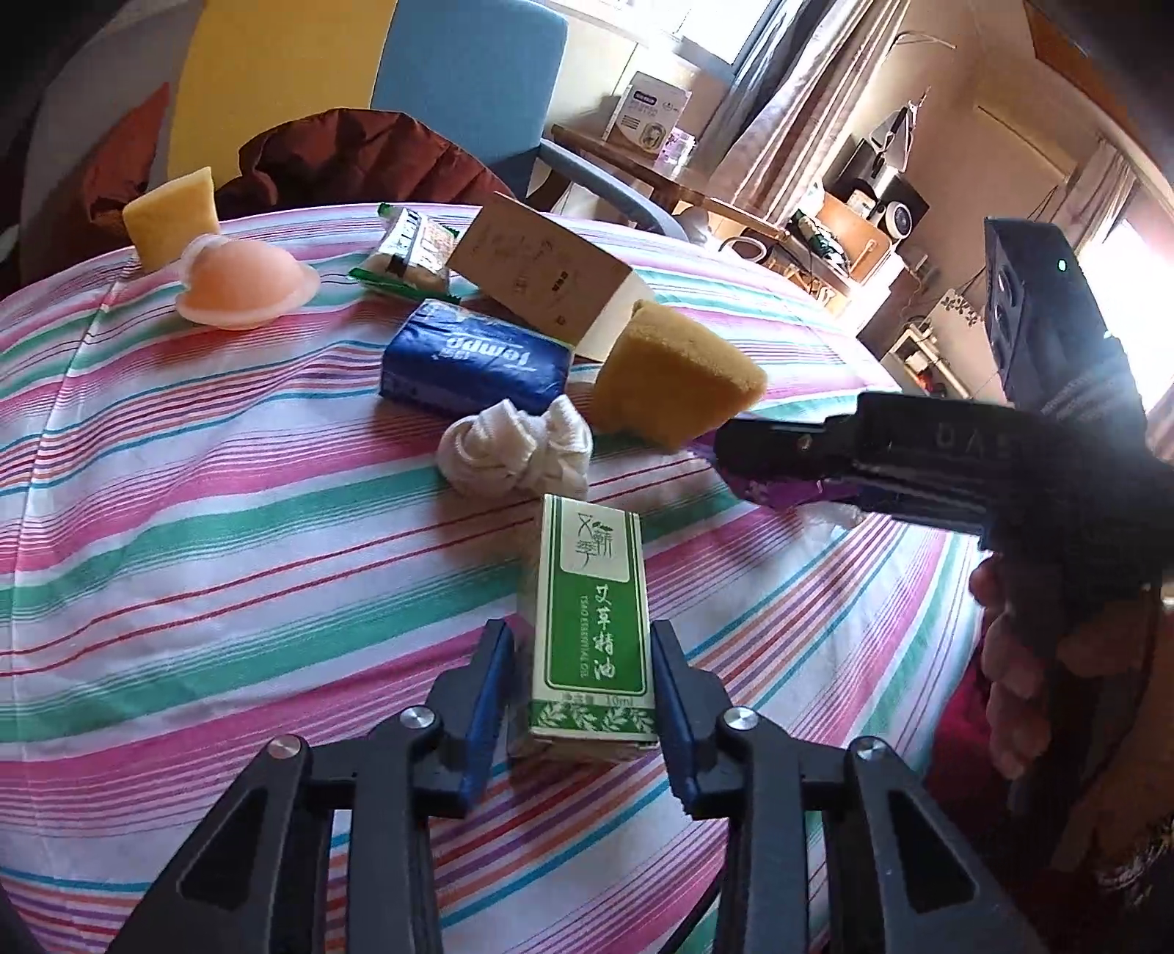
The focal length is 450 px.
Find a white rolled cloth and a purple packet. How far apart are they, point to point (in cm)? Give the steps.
White rolled cloth: at (514, 448), depth ≈ 14.0 cm
Purple packet: at (764, 492), depth ≈ 15.7 cm
Difference across the image ≈ 9.0 cm
Depth difference = 15.7 − 14.0 = 1.7 cm
Straight-line distance = √(difference across the image² + depth difference²) = √(9.0² + 1.7²) = 9.2 cm
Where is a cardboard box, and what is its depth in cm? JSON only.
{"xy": [544, 272], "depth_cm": 19.9}
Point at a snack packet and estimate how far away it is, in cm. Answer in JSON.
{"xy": [412, 250], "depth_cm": 20.3}
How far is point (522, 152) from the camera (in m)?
0.721
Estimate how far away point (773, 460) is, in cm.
14.1
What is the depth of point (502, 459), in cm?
14.1
